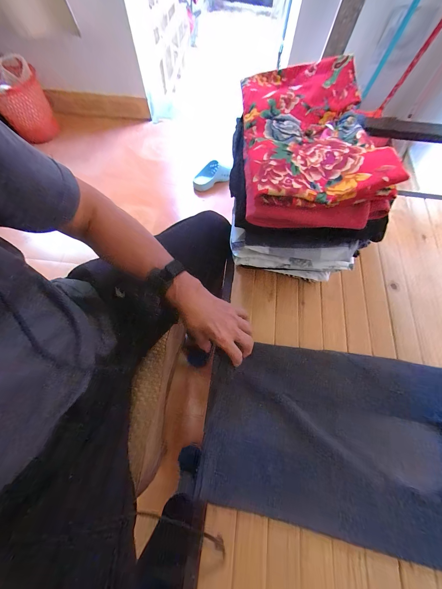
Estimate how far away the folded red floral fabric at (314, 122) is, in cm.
37.2
